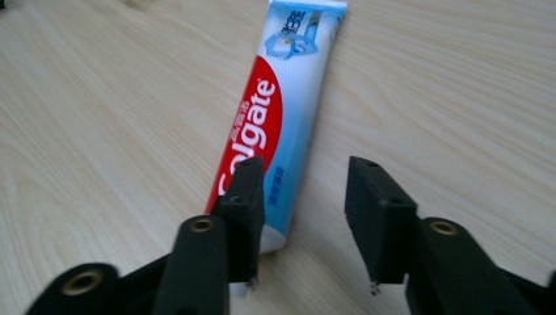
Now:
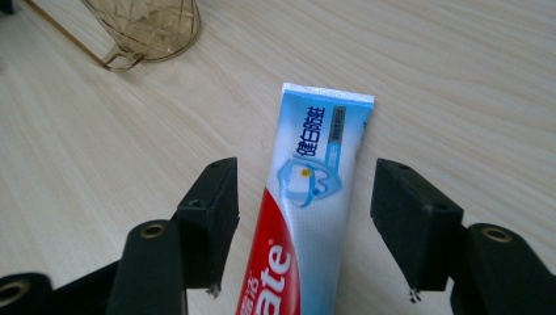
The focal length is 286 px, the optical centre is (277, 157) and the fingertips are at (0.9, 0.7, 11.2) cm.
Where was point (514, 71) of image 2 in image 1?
out of view
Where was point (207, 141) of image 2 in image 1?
[205, 45]
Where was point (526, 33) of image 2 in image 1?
out of view
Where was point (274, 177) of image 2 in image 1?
[262, 45]
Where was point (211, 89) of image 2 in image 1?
[209, 10]
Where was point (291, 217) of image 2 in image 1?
[276, 66]
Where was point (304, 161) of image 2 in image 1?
[286, 36]
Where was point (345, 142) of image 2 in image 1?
[321, 27]
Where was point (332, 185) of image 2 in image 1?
[309, 48]
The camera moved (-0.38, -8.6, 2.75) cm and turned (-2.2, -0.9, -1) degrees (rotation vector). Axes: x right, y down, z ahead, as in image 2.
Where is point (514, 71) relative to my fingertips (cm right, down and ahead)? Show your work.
Match in image 1: out of view, so can't triangulate
Estimated depth ≈ 18.7 cm
Right of the camera ≈ 15.7 cm
Down from the camera ≈ -5.7 cm
From the fingertips = (right, down, depth) - fingertips = (15.7, -5.7, 18.7) - (0.9, 0.7, 11.2) = (14.8, -6.4, 7.5) cm
Would closing now pinch that exact spot? no
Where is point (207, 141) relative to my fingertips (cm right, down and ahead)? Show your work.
Match in image 1: (205, 45)
Lens distortion: small
With the camera's turn undone = (205, 45) rotated by (2.2, 0.9, 1) degrees = (211, 31)
Shift in y = 31 - 141 = -110 px
Pixels from centre = 31 - 157 = -126 px
Depth = (focal length × move down - pixels from centre × move ahead) / shift = (286 × (-8.6) - (-126) × 2.75) / (-110) = (-2459.6 - (-346.5)) / (-110) = -2113.1 / (-110) = 19.2 cm
Right of the camera = (x - centre x) × depth / focal length = (207 - 277) × 19.2 / 286 = -4.7 cm
Down from the camera = (y - centre y) × depth / focal length = (141 - 157) × 19.2 / 286 = -1.1 cm
From the fingertips = (right, down, depth) - fingertips = (-4.7, -1.1, 19.2) - (0.9, 0.7, 11.2) = (-5.6, -1.8, 8.0) cm
Would closing now pinch that exact spot? no
